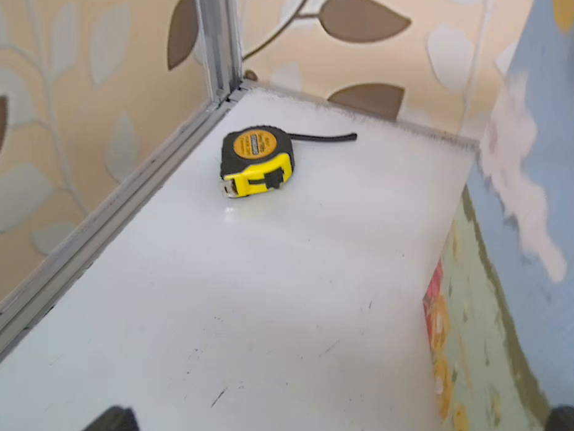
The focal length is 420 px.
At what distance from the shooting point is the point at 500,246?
185mm

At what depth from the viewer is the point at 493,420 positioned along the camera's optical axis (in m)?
0.186

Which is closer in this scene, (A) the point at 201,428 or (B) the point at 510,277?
(B) the point at 510,277

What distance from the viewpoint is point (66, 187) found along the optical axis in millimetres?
413

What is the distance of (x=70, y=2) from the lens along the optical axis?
359mm

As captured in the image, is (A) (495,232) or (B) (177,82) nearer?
(A) (495,232)

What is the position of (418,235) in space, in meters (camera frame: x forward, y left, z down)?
(0.368, -0.123, 0.016)

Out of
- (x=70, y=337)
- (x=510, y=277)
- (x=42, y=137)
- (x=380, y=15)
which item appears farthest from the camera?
(x=380, y=15)

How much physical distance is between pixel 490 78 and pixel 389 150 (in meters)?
0.136

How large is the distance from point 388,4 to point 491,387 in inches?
15.08

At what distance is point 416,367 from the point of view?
291 mm

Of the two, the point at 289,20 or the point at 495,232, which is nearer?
the point at 495,232

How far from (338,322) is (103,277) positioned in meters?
0.187

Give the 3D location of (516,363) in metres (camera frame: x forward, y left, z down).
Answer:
(0.165, -0.097, 0.058)

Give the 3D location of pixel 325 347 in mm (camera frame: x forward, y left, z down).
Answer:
(303, -30, 88)

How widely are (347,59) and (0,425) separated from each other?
1.443 ft

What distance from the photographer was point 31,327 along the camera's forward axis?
0.327 metres

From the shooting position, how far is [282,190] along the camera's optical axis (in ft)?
1.337

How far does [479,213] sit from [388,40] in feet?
1.014

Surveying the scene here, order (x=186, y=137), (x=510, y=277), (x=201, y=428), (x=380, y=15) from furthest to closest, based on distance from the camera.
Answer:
(x=186, y=137), (x=380, y=15), (x=201, y=428), (x=510, y=277)

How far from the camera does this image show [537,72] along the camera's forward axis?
157mm

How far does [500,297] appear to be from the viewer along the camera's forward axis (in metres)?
0.182

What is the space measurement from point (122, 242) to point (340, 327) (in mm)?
195
